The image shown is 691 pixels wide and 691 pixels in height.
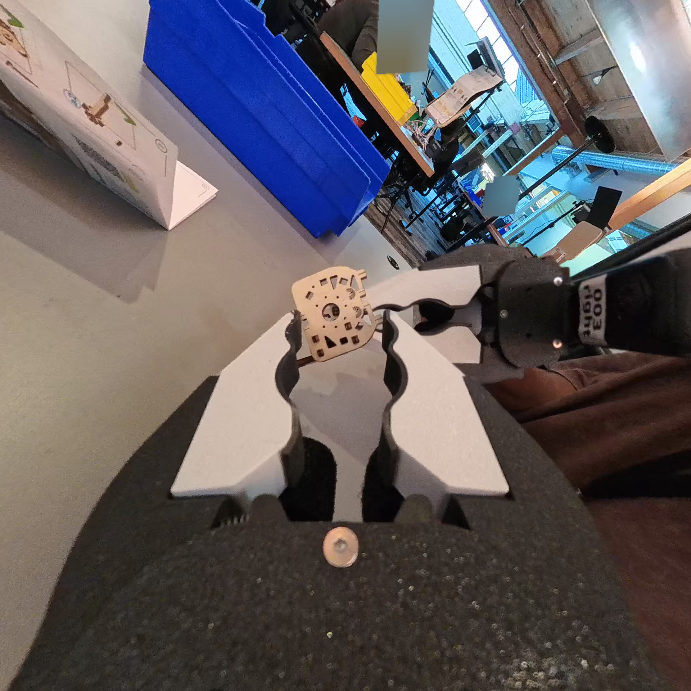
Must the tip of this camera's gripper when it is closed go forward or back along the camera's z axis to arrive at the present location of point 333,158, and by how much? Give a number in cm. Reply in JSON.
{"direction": "forward", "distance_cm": 16.9}

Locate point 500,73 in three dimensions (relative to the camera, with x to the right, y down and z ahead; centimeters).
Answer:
(103.7, -182.3, 194.6)

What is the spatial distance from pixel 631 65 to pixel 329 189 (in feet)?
14.614

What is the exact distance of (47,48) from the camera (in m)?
0.135

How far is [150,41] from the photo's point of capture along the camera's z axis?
30.7cm

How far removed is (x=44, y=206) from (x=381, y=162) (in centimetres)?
45.6

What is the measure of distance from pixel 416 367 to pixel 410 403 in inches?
0.70

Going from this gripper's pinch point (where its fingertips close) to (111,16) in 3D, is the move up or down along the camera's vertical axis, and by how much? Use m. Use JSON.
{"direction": "up", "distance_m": 0.359}

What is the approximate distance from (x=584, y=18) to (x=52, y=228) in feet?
23.842

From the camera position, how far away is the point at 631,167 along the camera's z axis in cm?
421.8

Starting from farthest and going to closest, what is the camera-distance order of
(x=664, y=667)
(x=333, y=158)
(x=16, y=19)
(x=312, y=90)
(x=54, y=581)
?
(x=312, y=90), (x=333, y=158), (x=664, y=667), (x=16, y=19), (x=54, y=581)

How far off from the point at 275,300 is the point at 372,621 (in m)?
0.248

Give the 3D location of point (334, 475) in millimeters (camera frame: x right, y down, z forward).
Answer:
(-8, 94, 209)

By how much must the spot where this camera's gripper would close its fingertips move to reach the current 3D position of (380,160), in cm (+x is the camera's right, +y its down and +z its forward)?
(5.9, -29.5, 33.3)

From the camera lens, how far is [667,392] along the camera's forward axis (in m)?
0.256

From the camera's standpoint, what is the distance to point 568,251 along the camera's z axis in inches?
81.32

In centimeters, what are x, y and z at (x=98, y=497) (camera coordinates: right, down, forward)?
(-10.4, 6.4, 12.2)

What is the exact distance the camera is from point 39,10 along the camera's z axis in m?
0.253

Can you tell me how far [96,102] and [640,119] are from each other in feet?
22.309

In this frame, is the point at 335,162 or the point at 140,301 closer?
the point at 140,301

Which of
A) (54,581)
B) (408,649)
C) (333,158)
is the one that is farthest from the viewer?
(333,158)

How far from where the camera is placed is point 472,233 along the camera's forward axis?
11.859 feet

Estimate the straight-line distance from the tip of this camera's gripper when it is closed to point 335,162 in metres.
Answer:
0.256

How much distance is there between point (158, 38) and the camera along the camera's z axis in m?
0.303

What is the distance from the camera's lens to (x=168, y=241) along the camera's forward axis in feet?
0.715

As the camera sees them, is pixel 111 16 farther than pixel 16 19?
Yes

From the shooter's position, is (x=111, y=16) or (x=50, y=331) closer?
(x=50, y=331)
